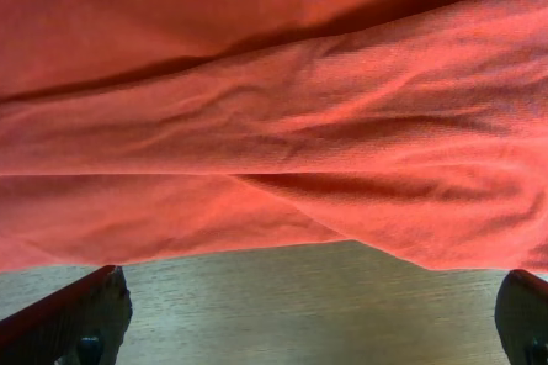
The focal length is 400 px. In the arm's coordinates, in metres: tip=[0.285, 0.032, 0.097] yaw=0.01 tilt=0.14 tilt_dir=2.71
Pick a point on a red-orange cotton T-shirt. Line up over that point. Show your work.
Red-orange cotton T-shirt: at (216, 86)
Where the gripper would land: (341, 135)
Error right in the image ≈ -0.063 m
Error up in the image ≈ 0.021 m
Image right, in the arm's axes = (cos(yaw), sin(yaw)) = (cos(0.01), sin(0.01)) = (1.000, 0.010)
Image up, in the arm's axes = (-sin(yaw), cos(yaw)) = (-0.010, 1.000)
Move = error right × image right + error up × image up = -0.063 × (1.000, 0.010) + 0.021 × (-0.010, 1.000) = (-0.063, 0.020) m
New position = tip + move = (0.285, 0.032) + (-0.063, 0.020) = (0.222, 0.052) m
Length of the move = √((-0.063)² + 0.020²) = 0.066 m
Already lined up (within 0.02 m)? 0.066 ≥ 0.02, so no
